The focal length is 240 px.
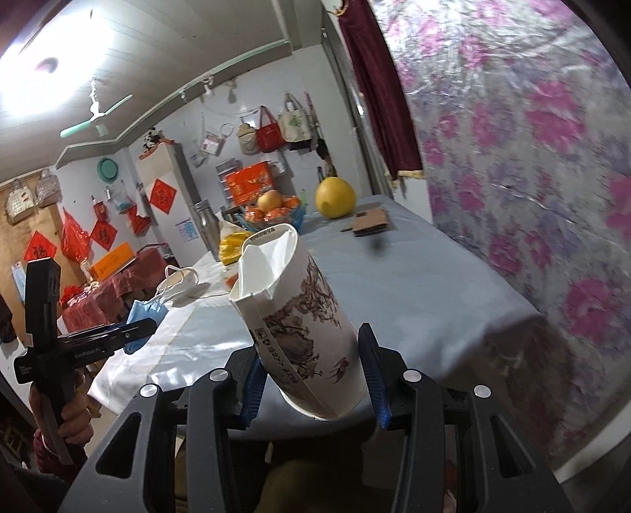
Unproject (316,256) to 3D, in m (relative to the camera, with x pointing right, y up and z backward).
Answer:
(-0.004, 0.024, -0.535)

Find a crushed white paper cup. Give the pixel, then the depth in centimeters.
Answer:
(300,316), 8.8 centimeters

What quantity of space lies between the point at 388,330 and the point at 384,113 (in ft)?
3.359

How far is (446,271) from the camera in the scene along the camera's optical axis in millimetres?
318

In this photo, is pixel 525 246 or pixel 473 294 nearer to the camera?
pixel 473 294

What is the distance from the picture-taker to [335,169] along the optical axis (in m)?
2.408

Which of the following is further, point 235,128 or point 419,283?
point 235,128

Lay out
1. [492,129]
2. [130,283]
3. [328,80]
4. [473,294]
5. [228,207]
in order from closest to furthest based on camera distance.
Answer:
[473,294], [492,129], [130,283], [328,80], [228,207]

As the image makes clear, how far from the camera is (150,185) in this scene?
223.6cm

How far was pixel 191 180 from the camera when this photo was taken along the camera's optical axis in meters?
2.508

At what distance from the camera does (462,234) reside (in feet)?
2.011

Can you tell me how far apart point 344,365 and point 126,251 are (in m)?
2.067

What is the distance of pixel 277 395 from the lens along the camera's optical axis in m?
0.241

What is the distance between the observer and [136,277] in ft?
4.989

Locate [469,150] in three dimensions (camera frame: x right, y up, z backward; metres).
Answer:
(0.347, 0.266, -0.429)

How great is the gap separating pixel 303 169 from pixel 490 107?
238.9cm

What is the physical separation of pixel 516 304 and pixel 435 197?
1.946 feet

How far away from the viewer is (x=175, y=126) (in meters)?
2.196
